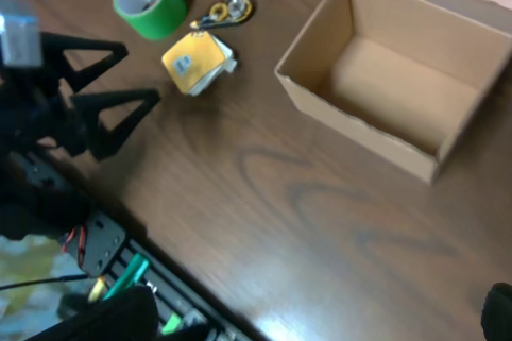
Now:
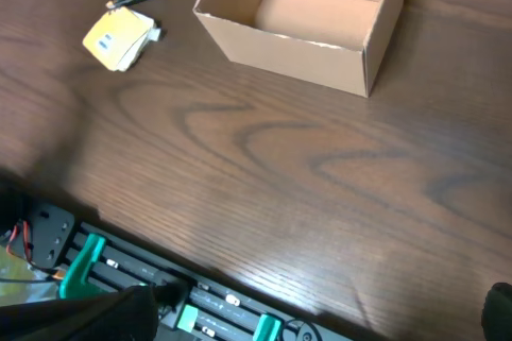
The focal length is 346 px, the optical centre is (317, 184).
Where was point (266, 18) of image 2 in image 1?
[343, 74]
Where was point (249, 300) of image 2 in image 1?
out of view
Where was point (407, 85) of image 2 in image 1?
[473, 180]
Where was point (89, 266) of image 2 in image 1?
[130, 284]
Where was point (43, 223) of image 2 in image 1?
[97, 232]
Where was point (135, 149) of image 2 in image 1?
[191, 177]
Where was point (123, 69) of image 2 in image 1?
[194, 94]
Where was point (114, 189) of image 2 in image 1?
[165, 212]
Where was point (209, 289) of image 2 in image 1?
[235, 338]
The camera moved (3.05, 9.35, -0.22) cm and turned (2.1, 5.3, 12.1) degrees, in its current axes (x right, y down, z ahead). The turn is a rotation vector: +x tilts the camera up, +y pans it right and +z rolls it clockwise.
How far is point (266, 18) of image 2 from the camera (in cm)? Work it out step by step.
Match in image 1: (343, 74)
Lens distortion: small
Corrected for the turn = (343, 74) rotated by (-2.1, -5.3, -12.1) degrees = (289, 88)
Parallax in y = 88 - 18 = 70 px
Pixels from centre = 88 - 184 = -96 px
Depth = (focal length * move down - pixels from centre * move ahead) / parallax = (346 * 9.35 - (-96) * (-0.22)) / 70 = (3235.1 - 21.12) / 70 = 3213.98 / 70 = 45.9 cm
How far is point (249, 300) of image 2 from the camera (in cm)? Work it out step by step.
Match in image 1: out of view, so can't triangulate
Estimated depth ~ 36.7 cm
